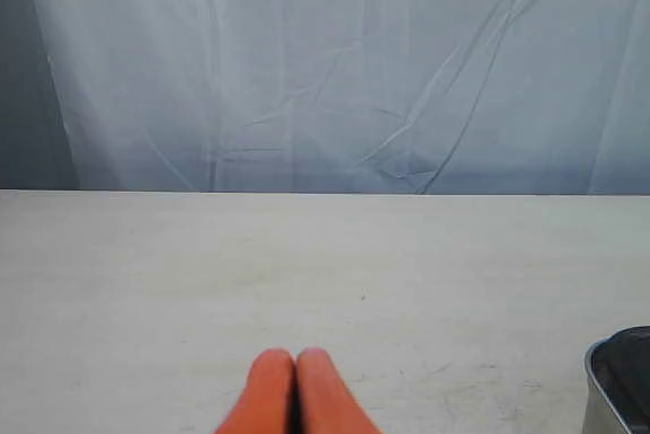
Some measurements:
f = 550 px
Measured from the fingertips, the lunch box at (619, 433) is 0.255 m away.
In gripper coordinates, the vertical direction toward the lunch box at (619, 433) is down.
